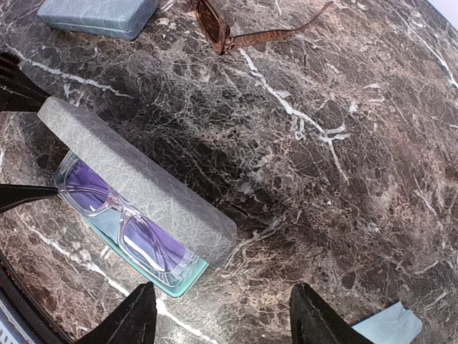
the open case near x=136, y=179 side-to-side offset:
left 4.6 cm
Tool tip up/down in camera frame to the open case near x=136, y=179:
up
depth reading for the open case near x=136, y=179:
12.5 cm
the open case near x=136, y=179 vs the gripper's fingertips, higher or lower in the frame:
higher
